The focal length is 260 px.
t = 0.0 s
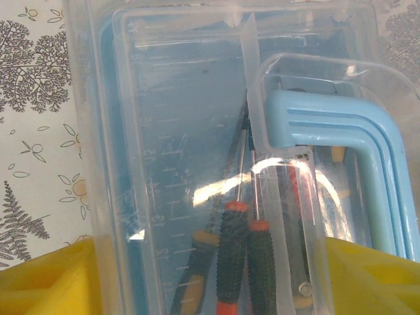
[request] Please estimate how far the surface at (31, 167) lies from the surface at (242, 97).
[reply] 167 mm or so.
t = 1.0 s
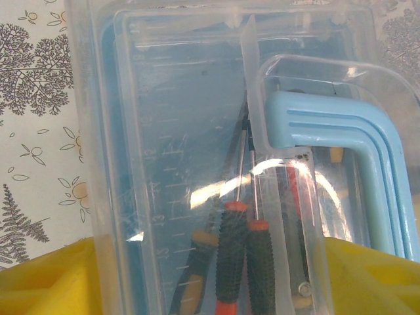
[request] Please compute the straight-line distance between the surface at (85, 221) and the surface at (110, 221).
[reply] Looks like 18 mm.
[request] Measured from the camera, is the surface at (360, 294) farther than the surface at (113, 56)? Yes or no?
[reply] no
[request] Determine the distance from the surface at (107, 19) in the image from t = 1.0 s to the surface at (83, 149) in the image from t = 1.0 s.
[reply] I'd say 104 mm.
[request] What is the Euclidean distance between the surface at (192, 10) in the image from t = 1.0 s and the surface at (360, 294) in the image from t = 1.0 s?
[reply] Looks like 225 mm.
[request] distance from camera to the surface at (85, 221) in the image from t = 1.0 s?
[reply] The surface at (85, 221) in the image from t = 1.0 s sits about 188 mm away.
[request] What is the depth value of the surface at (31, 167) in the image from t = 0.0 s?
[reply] It's about 182 mm away.
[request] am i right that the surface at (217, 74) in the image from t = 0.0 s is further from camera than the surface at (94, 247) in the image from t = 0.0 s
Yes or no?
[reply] yes
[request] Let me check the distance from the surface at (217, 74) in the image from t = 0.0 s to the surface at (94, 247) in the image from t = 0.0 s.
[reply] ~169 mm
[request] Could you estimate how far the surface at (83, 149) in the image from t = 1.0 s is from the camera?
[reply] Roughly 191 mm from the viewpoint.
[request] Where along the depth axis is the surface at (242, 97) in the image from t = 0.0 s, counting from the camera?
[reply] Its depth is about 212 mm.
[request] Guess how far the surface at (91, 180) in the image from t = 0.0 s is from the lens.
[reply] The camera is 192 mm from the surface at (91, 180) in the image from t = 0.0 s.
